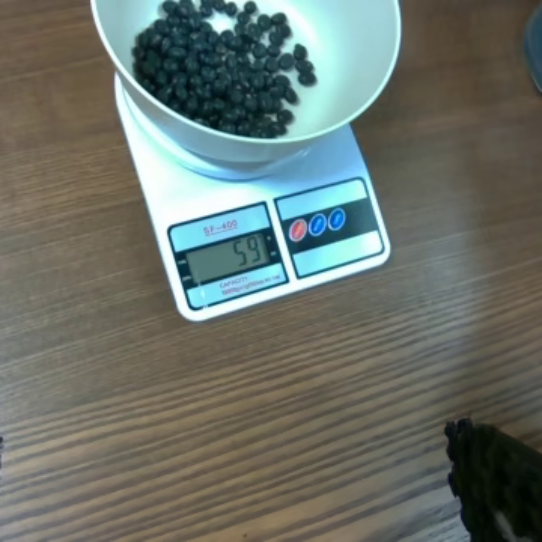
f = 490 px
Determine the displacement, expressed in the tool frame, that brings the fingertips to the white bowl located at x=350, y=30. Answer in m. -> Move 0.071 meters right, 0.074 meters up and 0.267 meters forward.
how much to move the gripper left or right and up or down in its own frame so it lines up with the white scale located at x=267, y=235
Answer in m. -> Go 0.020 meters right and 0.047 meters down.
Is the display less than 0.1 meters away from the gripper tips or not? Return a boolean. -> False
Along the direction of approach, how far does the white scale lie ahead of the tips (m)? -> 0.226 meters in the pointing direction.
